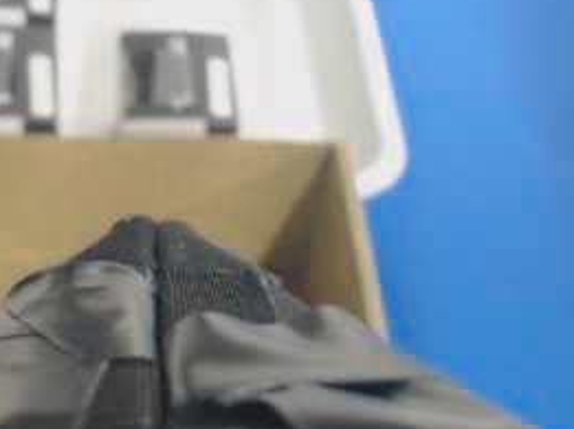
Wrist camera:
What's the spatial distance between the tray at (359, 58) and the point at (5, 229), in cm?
19.8
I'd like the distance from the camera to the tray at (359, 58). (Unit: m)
0.673
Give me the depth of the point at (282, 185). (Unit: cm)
57.7
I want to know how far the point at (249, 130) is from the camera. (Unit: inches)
26.4
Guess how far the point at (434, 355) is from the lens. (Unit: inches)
22.9
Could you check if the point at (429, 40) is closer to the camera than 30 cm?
No
